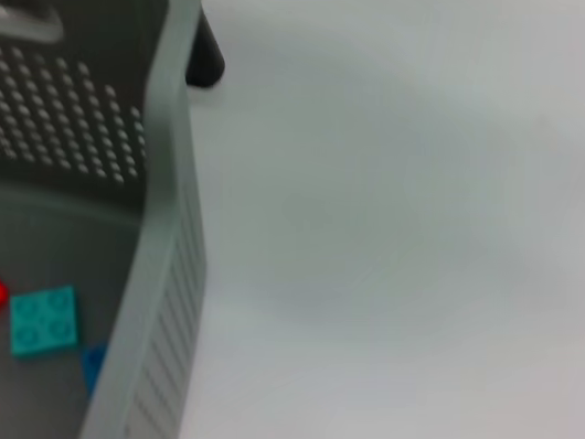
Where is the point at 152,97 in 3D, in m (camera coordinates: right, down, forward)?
(-0.038, -0.033, 0.181)

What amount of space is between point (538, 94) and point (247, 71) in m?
0.182

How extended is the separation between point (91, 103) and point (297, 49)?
0.589ft

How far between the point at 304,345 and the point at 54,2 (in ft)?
0.643

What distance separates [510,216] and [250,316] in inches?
6.17

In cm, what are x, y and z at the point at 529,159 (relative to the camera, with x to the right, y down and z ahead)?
(13.9, -3.5, 40.3)

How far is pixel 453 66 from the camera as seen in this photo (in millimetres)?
437

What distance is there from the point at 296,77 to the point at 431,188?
0.113 m

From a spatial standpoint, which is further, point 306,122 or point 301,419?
point 306,122

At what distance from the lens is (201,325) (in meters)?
0.345

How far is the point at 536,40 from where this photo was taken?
450 millimetres

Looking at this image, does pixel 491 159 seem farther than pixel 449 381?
Yes

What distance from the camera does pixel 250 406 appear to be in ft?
1.069

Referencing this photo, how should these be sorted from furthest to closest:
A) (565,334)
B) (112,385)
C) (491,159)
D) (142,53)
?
(491,159), (565,334), (142,53), (112,385)

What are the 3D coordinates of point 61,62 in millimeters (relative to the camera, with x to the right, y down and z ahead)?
(-98, -67, 282)

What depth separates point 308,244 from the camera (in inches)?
14.57

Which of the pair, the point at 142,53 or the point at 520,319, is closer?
the point at 142,53

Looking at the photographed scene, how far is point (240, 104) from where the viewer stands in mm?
417

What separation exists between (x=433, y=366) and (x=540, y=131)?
0.167 meters

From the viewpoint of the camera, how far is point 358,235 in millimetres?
374

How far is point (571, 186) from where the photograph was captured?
0.394 meters

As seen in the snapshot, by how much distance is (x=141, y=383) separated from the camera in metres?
0.217

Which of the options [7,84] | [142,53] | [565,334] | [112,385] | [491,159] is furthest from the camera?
[491,159]
